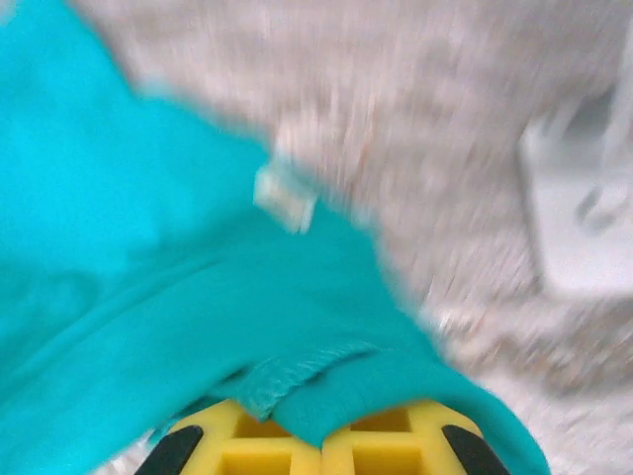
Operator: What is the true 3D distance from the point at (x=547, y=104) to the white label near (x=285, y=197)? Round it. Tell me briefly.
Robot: approx 7 inches
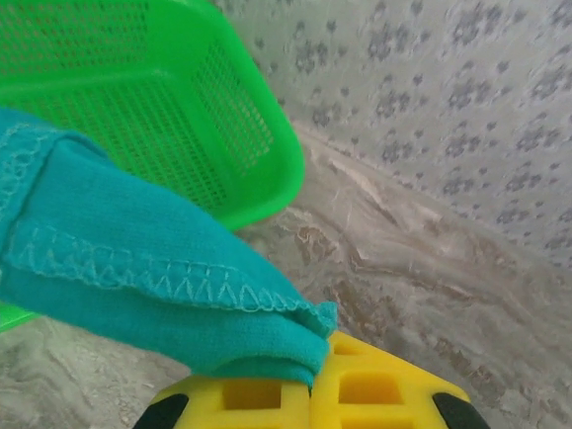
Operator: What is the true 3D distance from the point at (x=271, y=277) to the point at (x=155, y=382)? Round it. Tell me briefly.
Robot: approx 13 inches
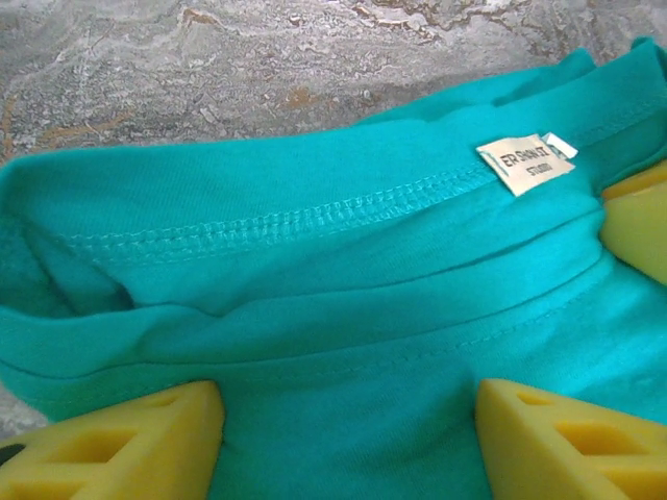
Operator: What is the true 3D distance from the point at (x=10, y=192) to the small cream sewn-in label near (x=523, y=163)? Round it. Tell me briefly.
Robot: approx 4 inches
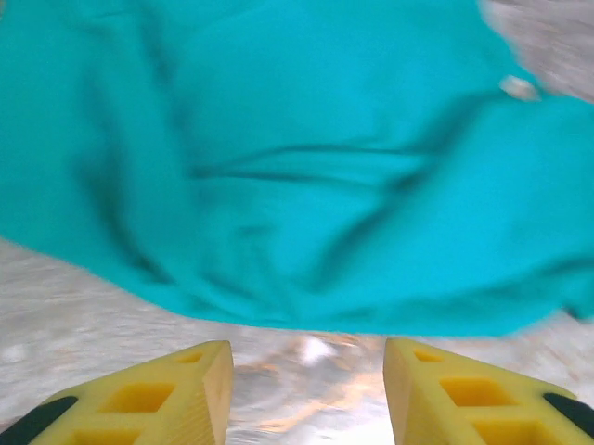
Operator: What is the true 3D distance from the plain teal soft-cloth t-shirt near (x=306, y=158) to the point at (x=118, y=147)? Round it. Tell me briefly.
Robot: approx 5 inches
